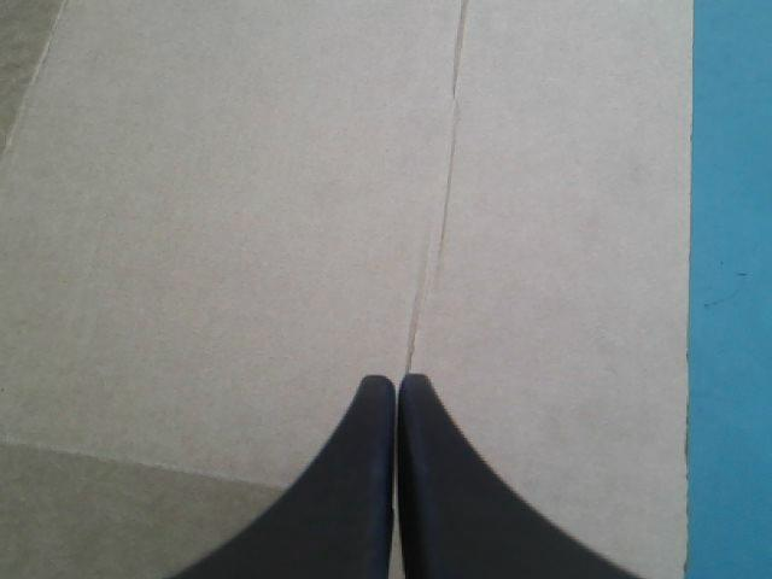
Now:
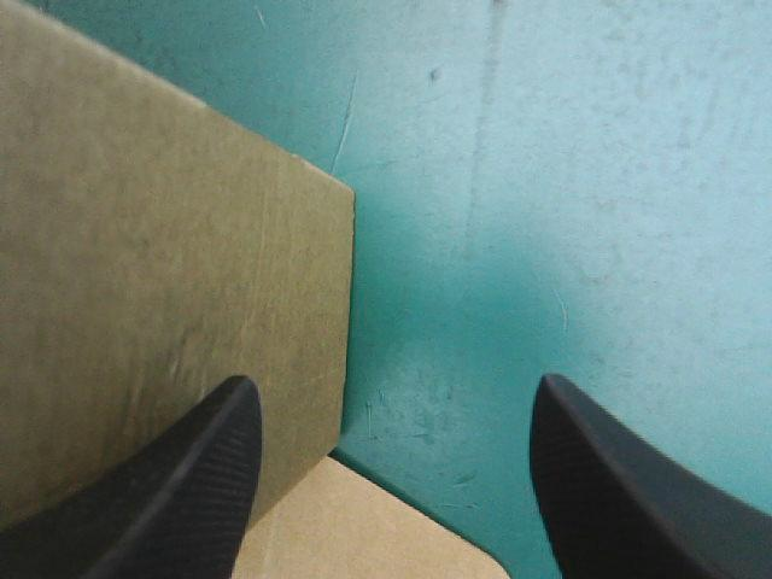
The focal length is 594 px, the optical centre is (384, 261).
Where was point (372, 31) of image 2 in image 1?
out of view
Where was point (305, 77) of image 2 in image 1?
out of view
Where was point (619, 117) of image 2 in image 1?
out of view
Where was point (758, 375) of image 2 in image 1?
out of view
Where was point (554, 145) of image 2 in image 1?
out of view
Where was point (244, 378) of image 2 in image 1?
on the gripper
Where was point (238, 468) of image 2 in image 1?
on the gripper
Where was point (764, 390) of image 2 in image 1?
out of view
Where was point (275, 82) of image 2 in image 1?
out of view
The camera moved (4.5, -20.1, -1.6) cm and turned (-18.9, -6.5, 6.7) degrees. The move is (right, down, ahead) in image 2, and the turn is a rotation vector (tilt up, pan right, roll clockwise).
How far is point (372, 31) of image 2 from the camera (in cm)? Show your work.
In image 1: out of view, so can't triangulate
Estimated depth ≈ 23.5 cm
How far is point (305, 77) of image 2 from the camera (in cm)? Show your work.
In image 1: out of view, so can't triangulate
Estimated depth ≈ 24.1 cm
